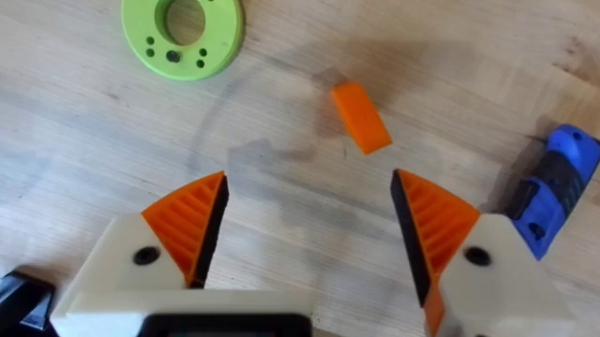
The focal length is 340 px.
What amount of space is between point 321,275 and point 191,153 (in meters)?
0.17

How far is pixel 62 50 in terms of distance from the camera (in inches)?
10.82

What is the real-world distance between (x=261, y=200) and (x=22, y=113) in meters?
0.21

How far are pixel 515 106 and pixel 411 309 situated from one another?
0.22 m

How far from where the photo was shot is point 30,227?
0.32 meters

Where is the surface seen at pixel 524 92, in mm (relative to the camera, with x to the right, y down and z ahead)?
(192, -62, 298)

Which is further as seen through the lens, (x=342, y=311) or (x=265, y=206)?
(x=342, y=311)

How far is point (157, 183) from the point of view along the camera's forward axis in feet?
1.01

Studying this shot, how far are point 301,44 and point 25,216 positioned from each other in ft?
0.96

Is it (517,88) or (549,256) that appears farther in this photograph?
(549,256)

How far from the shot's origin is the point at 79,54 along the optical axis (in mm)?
277

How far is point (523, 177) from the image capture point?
0.32 metres

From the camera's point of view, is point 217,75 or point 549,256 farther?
point 549,256

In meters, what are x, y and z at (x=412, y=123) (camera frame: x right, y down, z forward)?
(0.095, -0.036, 0.302)

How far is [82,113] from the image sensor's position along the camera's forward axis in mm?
289

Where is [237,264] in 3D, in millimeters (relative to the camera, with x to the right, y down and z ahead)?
(-65, 99, 335)

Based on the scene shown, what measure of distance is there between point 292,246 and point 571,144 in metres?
0.26

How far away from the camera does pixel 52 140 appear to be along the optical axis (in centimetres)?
29.5

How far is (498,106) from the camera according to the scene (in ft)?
0.99

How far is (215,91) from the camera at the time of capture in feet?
0.95

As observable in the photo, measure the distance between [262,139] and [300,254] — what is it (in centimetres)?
11.9
